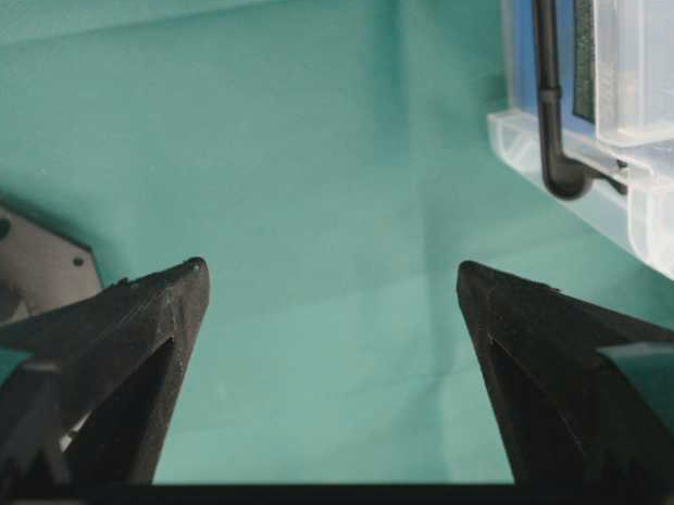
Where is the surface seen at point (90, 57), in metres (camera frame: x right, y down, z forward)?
(-0.123, -0.098, 0.343)

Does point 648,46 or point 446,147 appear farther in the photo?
point 446,147

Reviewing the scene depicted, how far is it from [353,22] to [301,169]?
0.084 metres

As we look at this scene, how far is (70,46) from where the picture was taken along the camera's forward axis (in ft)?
1.114

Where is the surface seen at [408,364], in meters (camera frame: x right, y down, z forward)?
(0.046, 0.073, 0.451)

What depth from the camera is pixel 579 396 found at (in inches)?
3.93

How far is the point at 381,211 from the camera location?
0.406 meters

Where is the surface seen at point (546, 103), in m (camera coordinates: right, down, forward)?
(0.089, -0.063, 0.294)

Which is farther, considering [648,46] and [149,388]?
[648,46]

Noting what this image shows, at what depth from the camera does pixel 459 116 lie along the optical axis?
1.291ft

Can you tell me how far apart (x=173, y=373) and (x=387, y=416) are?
338mm

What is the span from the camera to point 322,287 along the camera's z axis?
417 mm

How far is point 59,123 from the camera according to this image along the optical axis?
0.352 meters

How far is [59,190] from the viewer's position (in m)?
0.364

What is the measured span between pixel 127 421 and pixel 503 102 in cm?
31.9

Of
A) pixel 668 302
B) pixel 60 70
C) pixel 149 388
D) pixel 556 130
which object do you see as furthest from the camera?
pixel 668 302

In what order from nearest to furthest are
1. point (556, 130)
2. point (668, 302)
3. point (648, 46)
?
point (648, 46)
point (556, 130)
point (668, 302)

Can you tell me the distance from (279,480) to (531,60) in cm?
30.8

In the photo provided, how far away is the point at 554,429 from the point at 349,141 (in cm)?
27.6

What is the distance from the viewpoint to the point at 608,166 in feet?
0.894

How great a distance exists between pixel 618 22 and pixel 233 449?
1.120 feet

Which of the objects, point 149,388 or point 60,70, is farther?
point 60,70

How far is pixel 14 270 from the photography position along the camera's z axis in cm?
36.3
